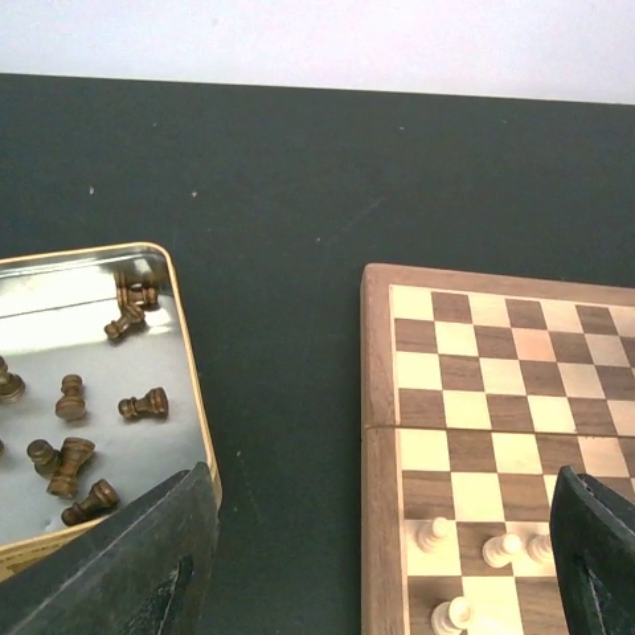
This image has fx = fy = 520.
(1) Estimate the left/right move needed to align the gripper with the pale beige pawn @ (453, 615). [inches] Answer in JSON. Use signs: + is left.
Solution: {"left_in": -1.2}
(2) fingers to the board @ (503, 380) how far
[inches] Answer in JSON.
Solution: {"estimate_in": 11.2}
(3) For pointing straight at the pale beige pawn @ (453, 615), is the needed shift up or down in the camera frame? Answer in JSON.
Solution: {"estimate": "down"}
